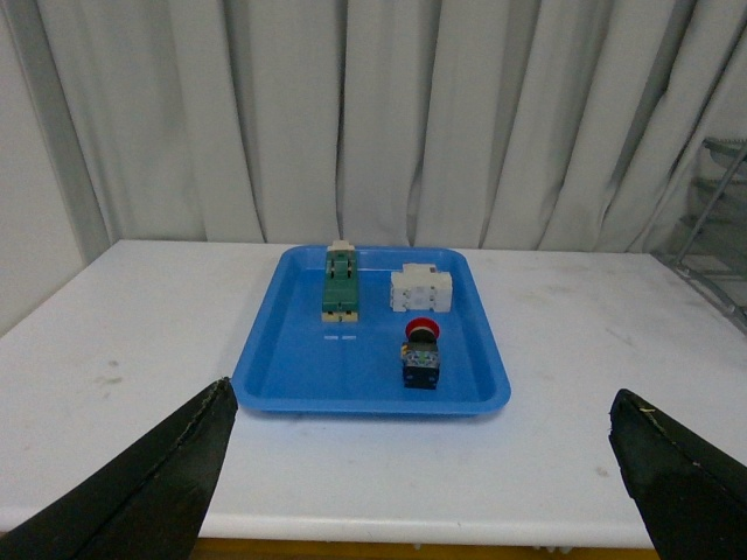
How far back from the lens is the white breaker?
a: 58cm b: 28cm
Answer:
a
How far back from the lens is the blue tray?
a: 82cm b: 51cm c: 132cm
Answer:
b
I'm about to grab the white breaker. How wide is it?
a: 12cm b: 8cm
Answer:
b
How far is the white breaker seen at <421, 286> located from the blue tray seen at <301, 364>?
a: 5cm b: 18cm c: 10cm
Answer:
b
